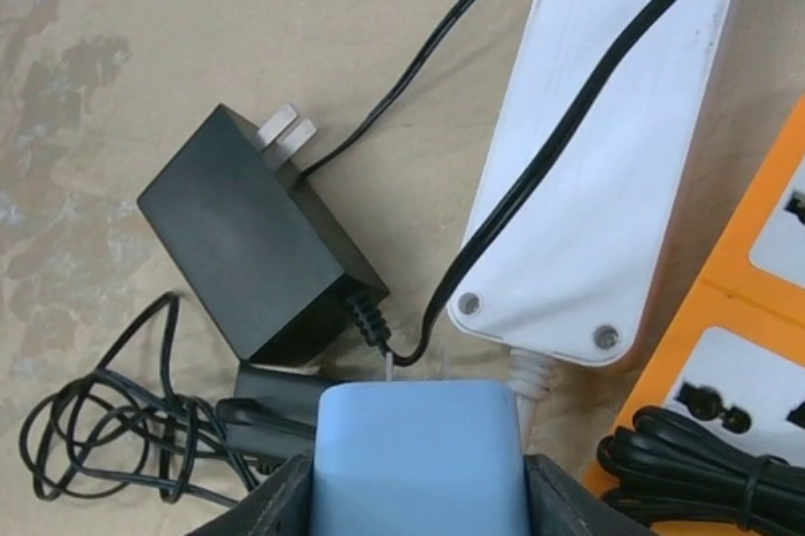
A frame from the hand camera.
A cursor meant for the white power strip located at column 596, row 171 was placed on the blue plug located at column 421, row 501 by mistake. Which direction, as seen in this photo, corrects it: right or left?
Right
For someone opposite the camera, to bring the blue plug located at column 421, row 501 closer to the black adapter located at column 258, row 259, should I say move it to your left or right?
Right
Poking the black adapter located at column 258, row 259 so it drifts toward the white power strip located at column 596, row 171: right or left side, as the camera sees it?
Left
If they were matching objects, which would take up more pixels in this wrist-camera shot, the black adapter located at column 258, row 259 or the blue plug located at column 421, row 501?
The blue plug
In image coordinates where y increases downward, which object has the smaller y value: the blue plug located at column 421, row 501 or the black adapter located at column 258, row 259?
The black adapter
